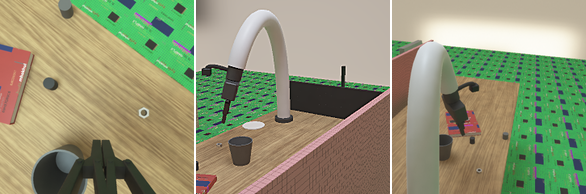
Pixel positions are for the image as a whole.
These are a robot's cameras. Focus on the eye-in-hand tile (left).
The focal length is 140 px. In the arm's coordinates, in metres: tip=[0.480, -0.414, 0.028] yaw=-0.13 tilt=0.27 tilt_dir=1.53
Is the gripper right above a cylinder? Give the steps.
Cylinder: at (66, 8)
Spot straight below the gripper: (98, 128)
Gap right in the image ≈ -0.068 m
Gap up in the image ≈ 0.236 m
Image right, in the arm's axes = (cos(yaw), sin(yaw)) = (cos(-0.13), sin(-0.13)) = (0.992, -0.130)
Image up, in the arm's axes = (-sin(yaw), cos(yaw)) = (0.130, 0.992)
Move = gap right × image right + gap up × image up = -0.068 × (0.992, -0.130) + 0.236 × (0.130, 0.992) = (-0.037, 0.243) m
Goal = tip + move = (0.480, -0.414) + (-0.037, 0.243) = (0.443, -0.171) m
Length of the move = √((-0.037)² + 0.243²) = 0.246 m
Lined up (within 0.02 m)? 0.246 ≥ 0.02, so no
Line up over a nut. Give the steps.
Nut: at (146, 111)
Spot straight below the gripper: (98, 128)
Gap right in the image ≈ 0.092 m
Gap up in the image ≈ 0.036 m
Image right, in the arm's axes = (cos(yaw), sin(yaw)) = (cos(-0.13), sin(-0.13)) = (0.992, -0.130)
Image up, in the arm's axes = (-sin(yaw), cos(yaw)) = (0.130, 0.992)
Move = gap right × image right + gap up × image up = 0.092 × (0.992, -0.130) + 0.036 × (0.130, 0.992) = (0.096, 0.024) m
Goal = tip + move = (0.480, -0.414) + (0.096, 0.024) = (0.576, -0.390) m
Length of the move = √(0.096² + 0.024²) = 0.099 m
Already lined up (within 0.02 m)? 0.099 ≥ 0.02, so no
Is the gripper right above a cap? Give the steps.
Cap: at (50, 83)
Spot straight below the gripper: (98, 128)
Gap right in the image ≈ -0.094 m
Gap up in the image ≈ 0.086 m
Image right, in the arm's axes = (cos(yaw), sin(yaw)) = (cos(-0.13), sin(-0.13)) = (0.992, -0.130)
Image up, in the arm's axes = (-sin(yaw), cos(yaw)) = (0.130, 0.992)
Move = gap right × image right + gap up × image up = -0.094 × (0.992, -0.130) + 0.086 × (0.130, 0.992) = (-0.082, 0.098) m
Goal = tip + move = (0.480, -0.414) + (-0.082, 0.098) = (0.398, -0.316) m
Length of the move = √((-0.082)² + 0.098²) = 0.128 m
Lined up (within 0.02 m)? 0.128 ≥ 0.02, so no
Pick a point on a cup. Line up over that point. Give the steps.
Cup: at (55, 169)
Spot straight below the gripper: (98, 128)
Gap right in the image ≈ -0.083 m
Gap up in the image ≈ -0.077 m
Image right, in the arm's axes = (cos(yaw), sin(yaw)) = (cos(-0.13), sin(-0.13)) = (0.992, -0.130)
Image up, in the arm's axes = (-sin(yaw), cos(yaw)) = (0.130, 0.992)
Move = gap right × image right + gap up × image up = -0.083 × (0.992, -0.130) + (-0.077) × (0.130, 0.992) = (-0.092, -0.066) m
Goal = tip + move = (0.480, -0.414) + (-0.092, -0.066) = (0.388, -0.480) m
Length of the move = √((-0.092)² + (-0.066)²) = 0.113 m
Already lined up (within 0.02 m)? 0.113 ≥ 0.02, so no
